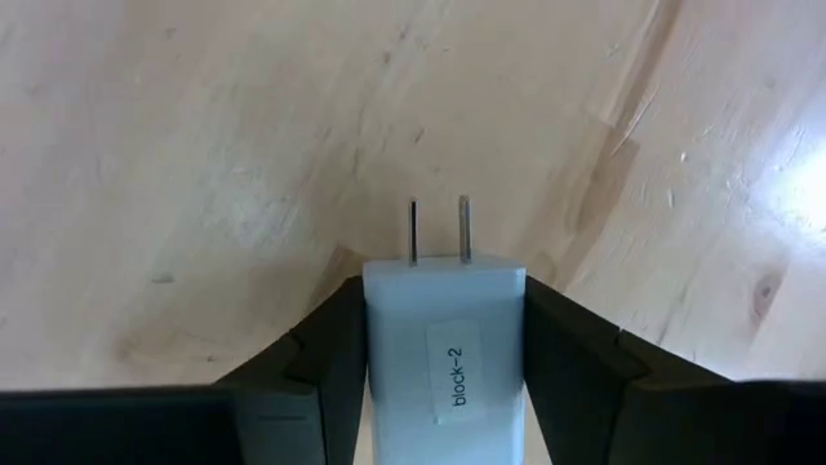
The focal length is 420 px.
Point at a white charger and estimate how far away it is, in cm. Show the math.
Position in the image: (445, 301)
Edges: (368, 330), (522, 330)
Span in pixels = 522 - 368 = 154 px
Actual span ~ 3.3 cm
Depth = focal length * actual span / span in pixels = 420 * 3.3 / 154 = 9.0 cm
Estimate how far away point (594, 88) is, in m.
0.115
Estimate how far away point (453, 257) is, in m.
0.108
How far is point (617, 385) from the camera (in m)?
0.061
